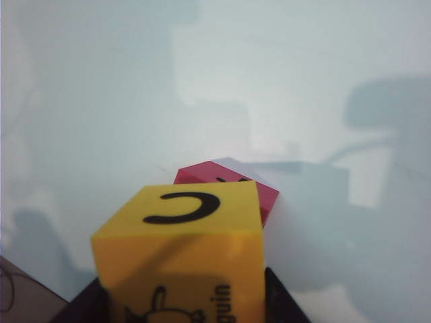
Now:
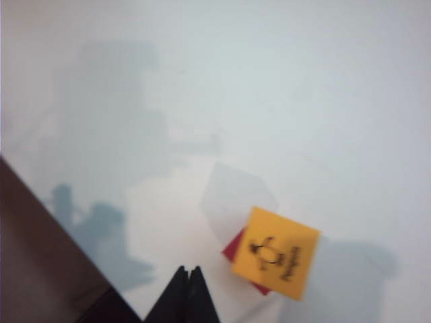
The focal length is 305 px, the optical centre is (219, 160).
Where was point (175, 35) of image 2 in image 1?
out of view
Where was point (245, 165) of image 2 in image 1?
[175, 95]
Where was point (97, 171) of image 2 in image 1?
[7, 165]
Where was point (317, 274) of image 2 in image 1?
[323, 225]
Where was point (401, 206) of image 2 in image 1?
out of view
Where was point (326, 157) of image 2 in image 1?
[293, 35]
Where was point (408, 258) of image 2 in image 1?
out of view
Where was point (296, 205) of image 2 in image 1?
[265, 131]
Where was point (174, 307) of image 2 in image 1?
on the gripper
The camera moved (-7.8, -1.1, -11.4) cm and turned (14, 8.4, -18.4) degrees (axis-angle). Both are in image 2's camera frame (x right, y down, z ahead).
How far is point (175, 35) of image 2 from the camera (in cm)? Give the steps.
Match in image 1: out of view, so can't triangulate
Depth ≈ 35.8 cm
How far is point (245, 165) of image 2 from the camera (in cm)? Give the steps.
Match in image 1: (175, 95)
Lens distortion: small
Corrected for the turn = (175, 95) rotated by (-14, -8.4, 18.4) degrees = (142, 151)
Parallax in x = 142 − 245 = -103 px
Pixels from centre = 142 − 219 = -77 px
Depth = (focal length × move right − pixels from centre × move ahead) ÷ parallax = (305 × (-7.8) − (-77) × (-11.4)) ÷ (-103) = (-2379 − 877.8) ÷ (-103) = -3256.8 ÷ (-103) = 31.6 cm
